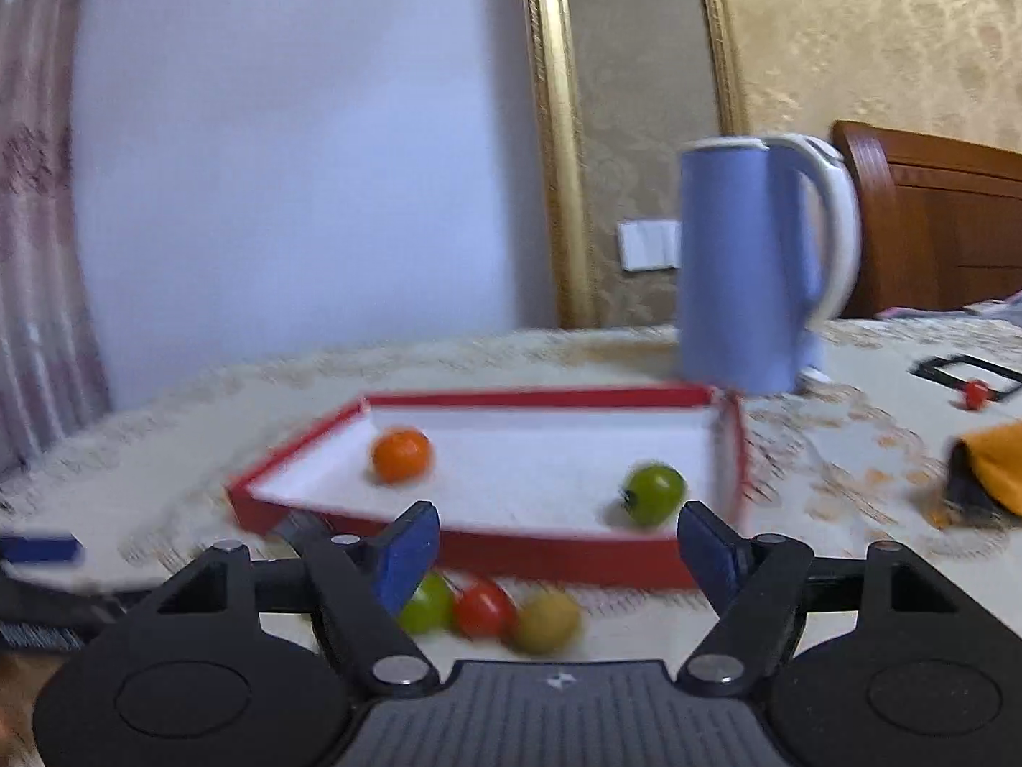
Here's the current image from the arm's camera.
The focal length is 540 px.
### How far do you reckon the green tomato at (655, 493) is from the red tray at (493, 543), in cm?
9 centimeters

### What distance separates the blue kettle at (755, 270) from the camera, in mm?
436 millimeters

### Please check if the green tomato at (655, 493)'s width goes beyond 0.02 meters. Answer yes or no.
Yes

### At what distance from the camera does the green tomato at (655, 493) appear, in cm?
27 centimeters

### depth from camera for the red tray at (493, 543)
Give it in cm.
25 centimeters

